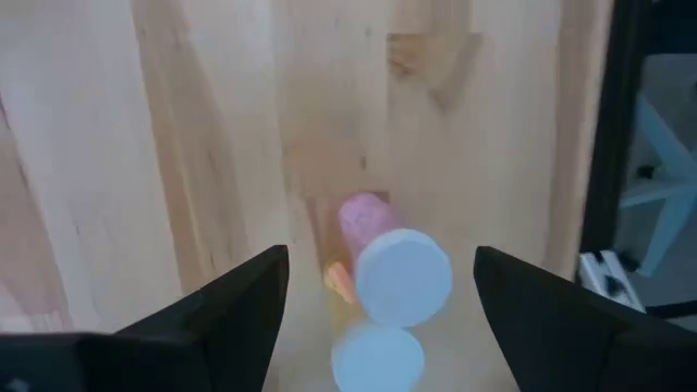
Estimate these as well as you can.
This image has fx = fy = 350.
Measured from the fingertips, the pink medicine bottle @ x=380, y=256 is 0.020 meters away.
